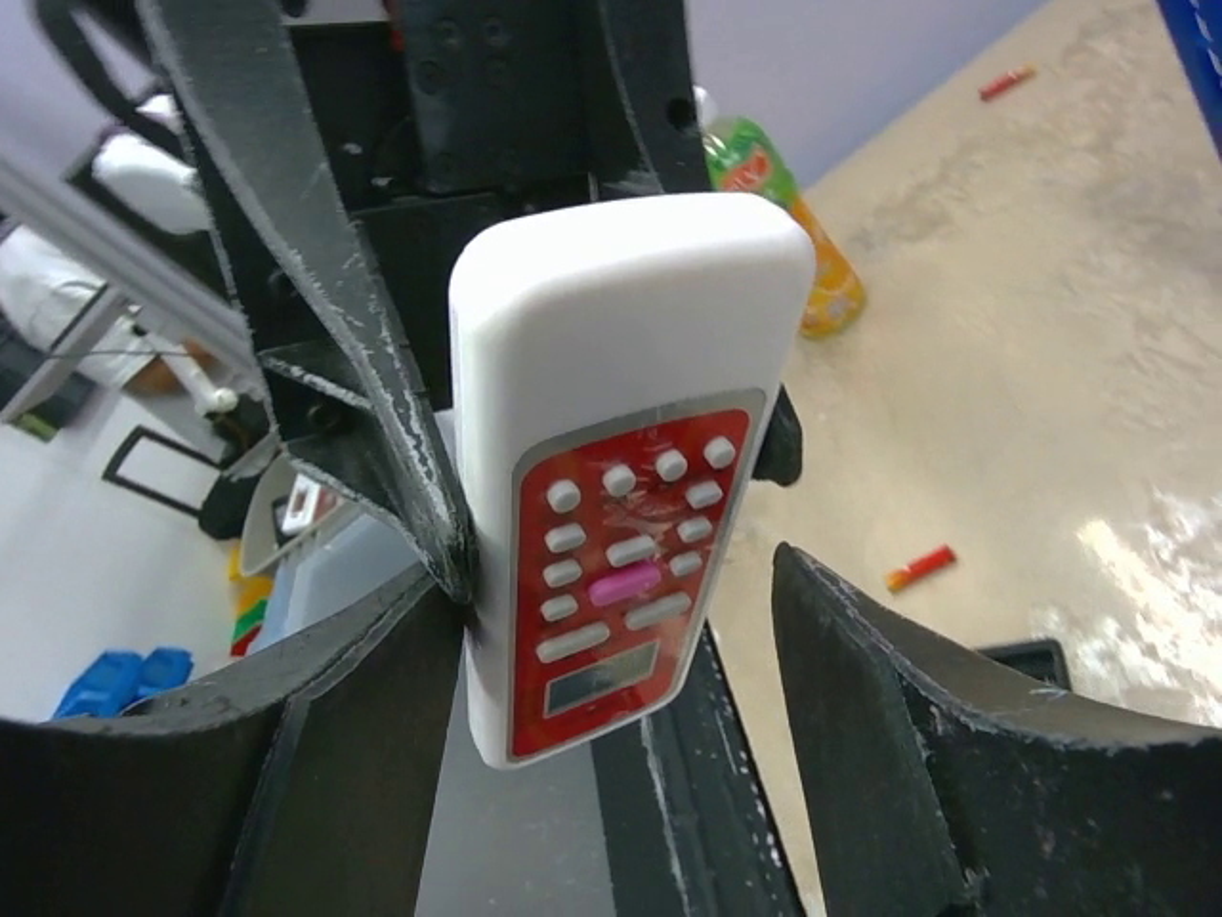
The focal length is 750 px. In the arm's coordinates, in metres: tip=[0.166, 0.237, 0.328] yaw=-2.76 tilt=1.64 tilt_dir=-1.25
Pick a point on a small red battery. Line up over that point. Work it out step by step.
Small red battery: pixel (921, 566)
Going straight down, the gripper lands at: (619, 560)
Error right in the image ≈ -0.002 m
Error up in the image ≈ 0.184 m
Image right, in the arm's axes = (cos(yaw), sin(yaw)) = (cos(-2.76), sin(-2.76)) = (-0.928, -0.372)
Image up, in the arm's axes = (-sin(yaw), cos(yaw)) = (0.372, -0.928)
Move = error right · image right + error up · image up = -0.002 · (-0.928, -0.372) + 0.184 · (0.372, -0.928) = (0.070, -0.170) m
Target = tip + move = (0.166, 0.237) + (0.070, -0.170) = (0.236, 0.067) m
Distance to move = √(0.070² + (-0.170)²) = 0.184 m
Already lined up (within 0.02 m)? 0.184 ≥ 0.02, so no
